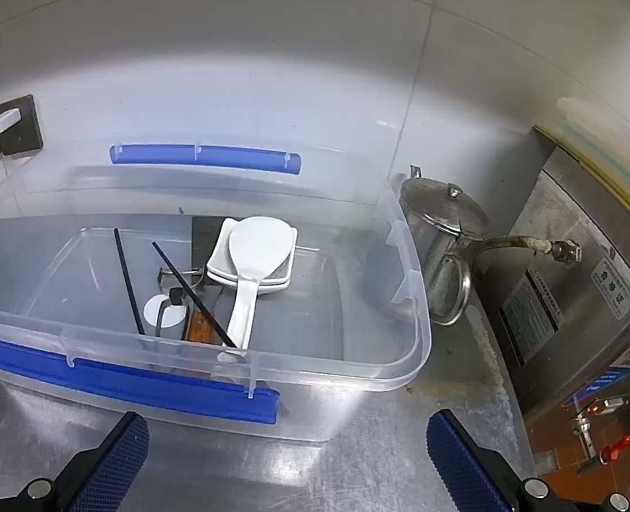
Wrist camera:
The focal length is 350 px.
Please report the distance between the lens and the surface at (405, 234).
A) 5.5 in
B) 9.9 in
B
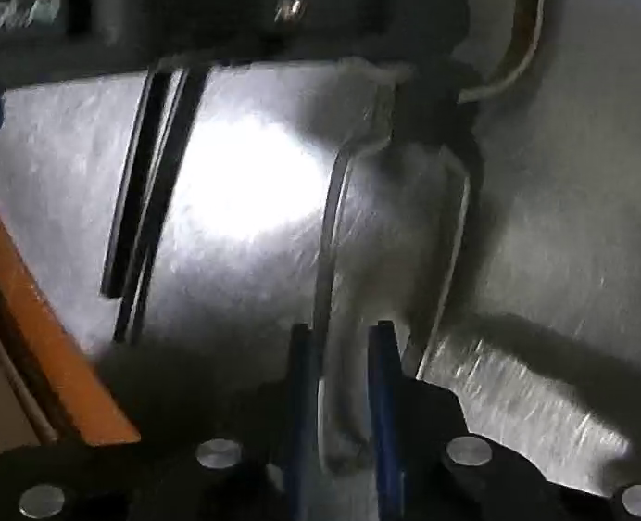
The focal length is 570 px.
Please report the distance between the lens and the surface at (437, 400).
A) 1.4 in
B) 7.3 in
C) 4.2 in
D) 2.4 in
C
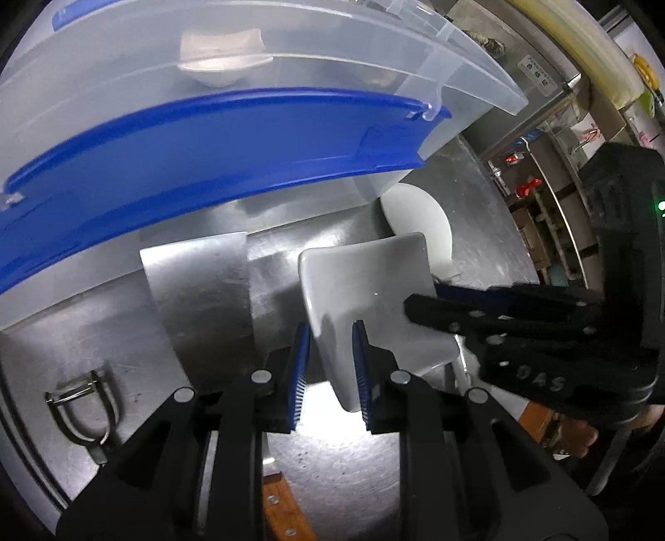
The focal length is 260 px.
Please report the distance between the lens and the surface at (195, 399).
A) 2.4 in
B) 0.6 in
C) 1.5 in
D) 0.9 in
A
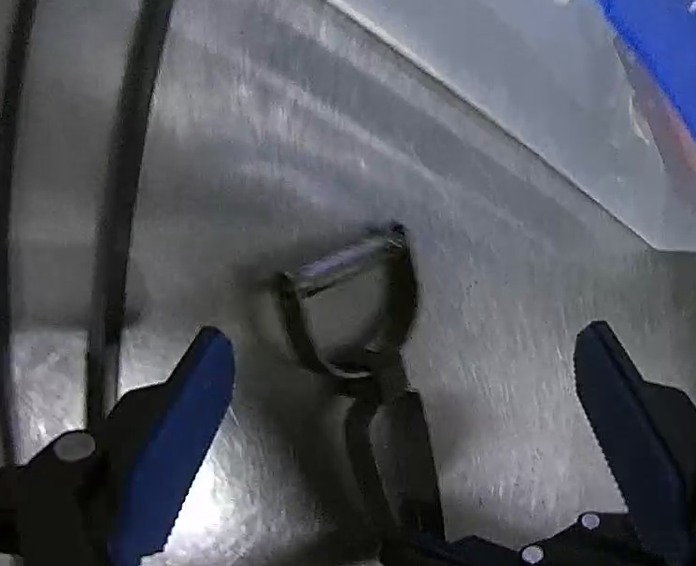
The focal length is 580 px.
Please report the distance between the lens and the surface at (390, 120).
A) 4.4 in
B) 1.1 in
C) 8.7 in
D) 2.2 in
C
